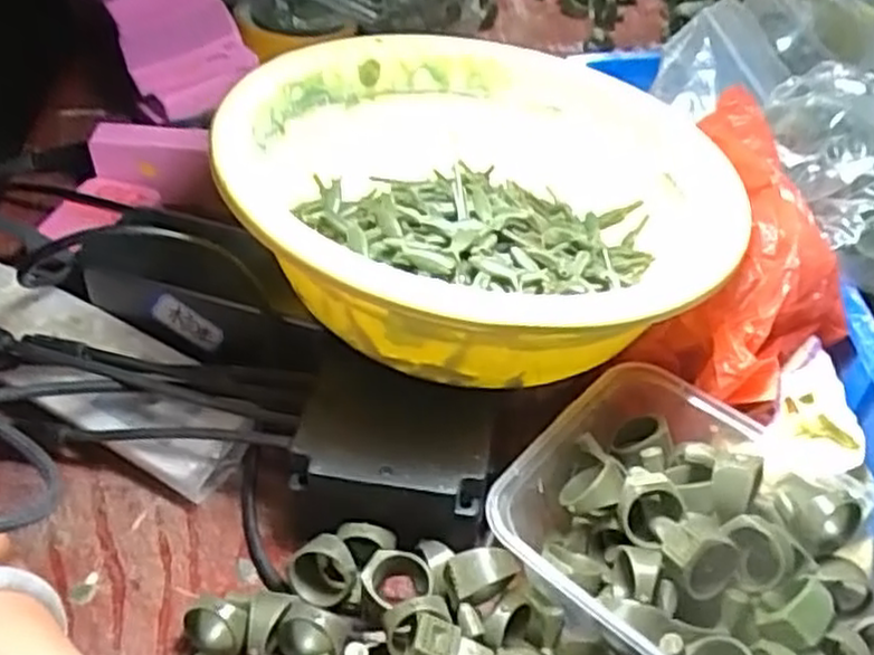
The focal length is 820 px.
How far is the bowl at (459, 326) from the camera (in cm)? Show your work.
Opposite edges: (209, 133), (739, 264)
Actual span ≈ 25.6 cm
Span in pixels = √((739 - 209)² + (264 - 133)²) = 546 px
Depth = focal length × actual span / span in pixels = 820 × 25.6 / 546 = 38.4 cm
